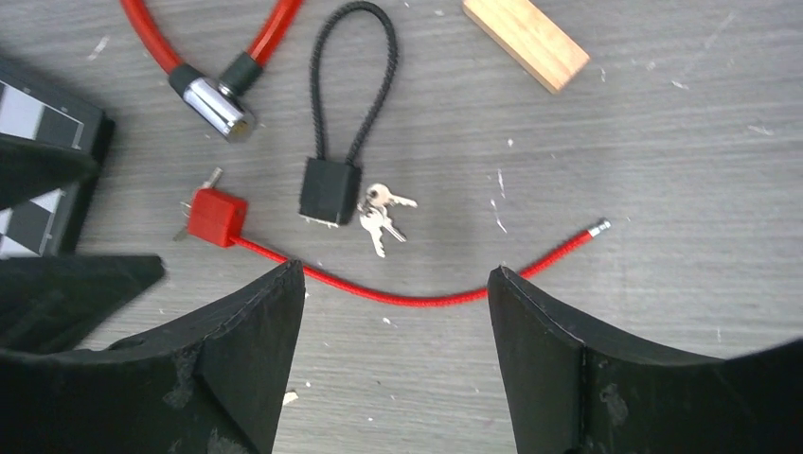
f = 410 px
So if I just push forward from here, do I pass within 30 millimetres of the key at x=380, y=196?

no

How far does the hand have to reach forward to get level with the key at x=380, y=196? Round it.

10 centimetres from the fingertips.

